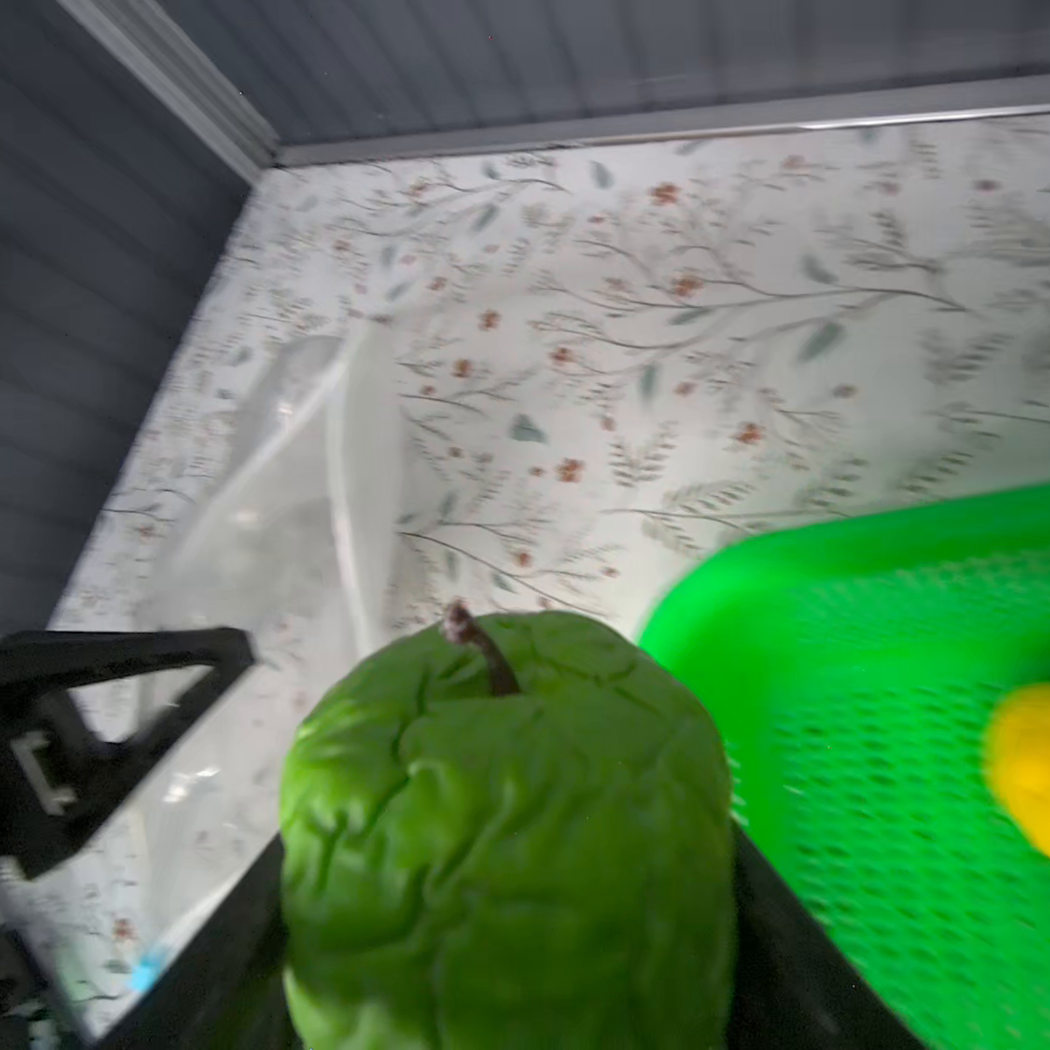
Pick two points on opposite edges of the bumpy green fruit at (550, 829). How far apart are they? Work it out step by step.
Real size: about 5.3 cm
Edges: (281, 829), (732, 829)
Size in pixels = 732 - 281 = 451 px
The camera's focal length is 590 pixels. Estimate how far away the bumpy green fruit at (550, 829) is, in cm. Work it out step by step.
Depth = focal length * real size / size in pixels = 590 * 5.3 / 451 = 6.9 cm
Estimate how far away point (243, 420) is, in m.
0.541
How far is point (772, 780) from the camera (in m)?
0.276
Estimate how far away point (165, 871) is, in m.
0.437
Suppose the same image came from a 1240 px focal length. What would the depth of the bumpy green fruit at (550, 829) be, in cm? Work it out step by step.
Depth = focal length * real size / size in pixels = 1240 * 5.3 / 451 = 14.6 cm
